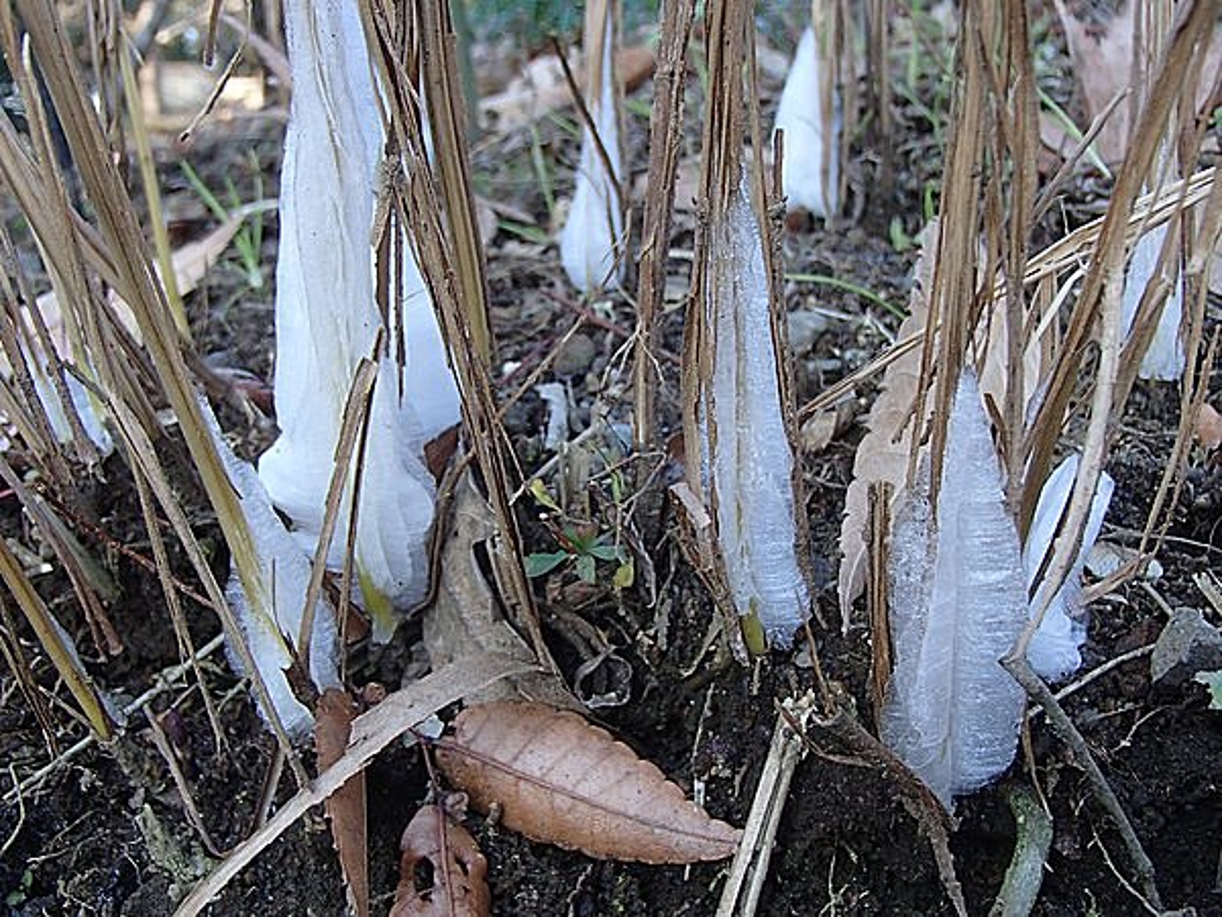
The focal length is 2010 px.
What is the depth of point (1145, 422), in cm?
57.3
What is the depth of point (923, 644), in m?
0.465
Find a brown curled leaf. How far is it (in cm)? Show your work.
Location: (575, 787)
Opposite edges: (442, 740), (732, 852)
Size in pixels = √((732 - 442)² + (852 - 740)²) = 311 px
Actual size ≈ 7.8 cm
Depth = focal length · actual size / size in pixels = 2010 · 7.8 / 311 = 50.4 cm
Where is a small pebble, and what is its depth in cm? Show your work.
Location: (1186, 649)
Opposite edges: (1157, 683), (1204, 618)
Size in pixels = √((1204 - 1157)² + (683 - 618)²) = 80 px
Actual size ≈ 2.0 cm
Depth = focal length · actual size / size in pixels = 2010 · 2.0 / 80 = 50.2 cm
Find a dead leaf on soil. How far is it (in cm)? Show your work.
Location: (884, 441)
Opposite edges: (844, 624), (933, 221)
Size in pixels = √((933 - 844)² + (624 - 221)²) = 413 px
Actual size ≈ 10.6 cm
Depth = focal length · actual size / size in pixels = 2010 · 10.6 / 413 = 51.6 cm
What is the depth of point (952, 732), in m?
0.475
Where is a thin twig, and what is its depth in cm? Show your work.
Location: (1086, 767)
Opposite edges: (1013, 655), (1161, 905)
Size in pixels = √((1161 - 1013)² + (905 - 655)²) = 291 px
Actual size ≈ 6.6 cm
Depth = focal length · actual size / size in pixels = 2010 · 6.6 / 291 = 45.6 cm
